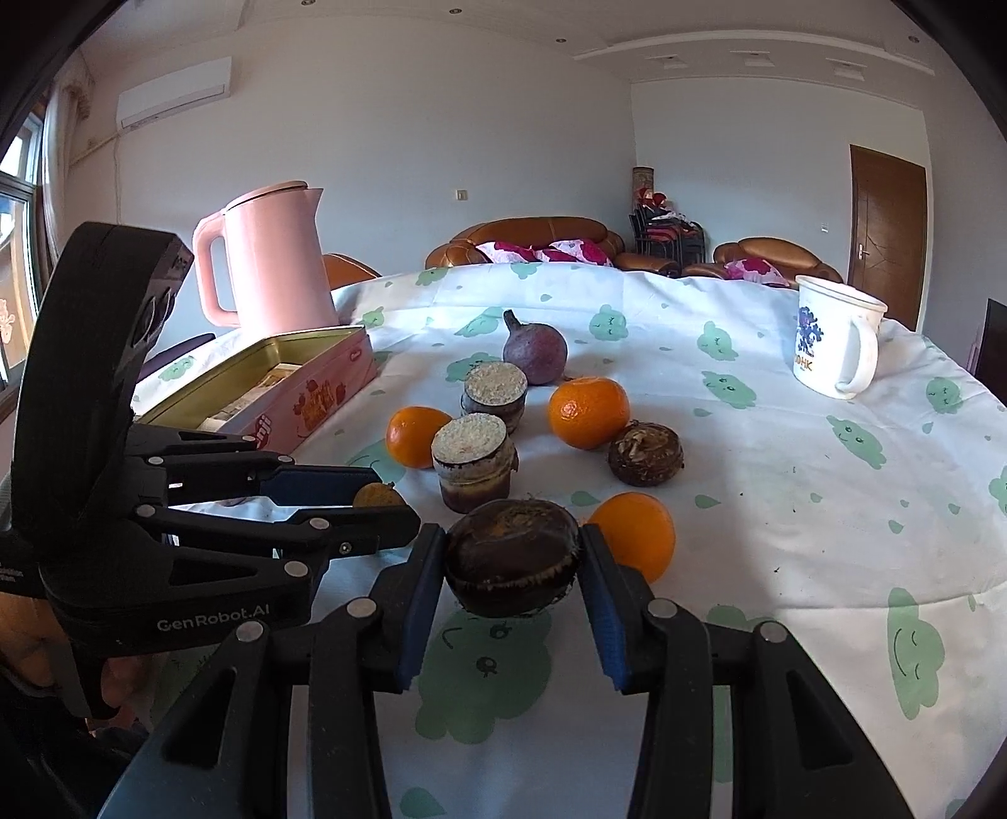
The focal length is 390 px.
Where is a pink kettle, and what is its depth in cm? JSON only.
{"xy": [267, 229], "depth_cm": 35.2}
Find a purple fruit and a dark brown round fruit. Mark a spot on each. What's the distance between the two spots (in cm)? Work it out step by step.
Purple fruit: pixel (536, 348), depth ≈ 27.8 cm
Dark brown round fruit: pixel (645, 453), depth ≈ 18.4 cm
Offset across the image ≈ 8.7 cm
Depth offset = 27.8 - 18.4 = 9.4 cm
Distance = sqrt(offset across the image^2 + depth offset^2) = sqrt(8.7^2 + 9.4^2) = 12.8 cm
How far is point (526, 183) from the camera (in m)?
2.95
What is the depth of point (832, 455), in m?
0.19
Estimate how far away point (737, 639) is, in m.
0.07
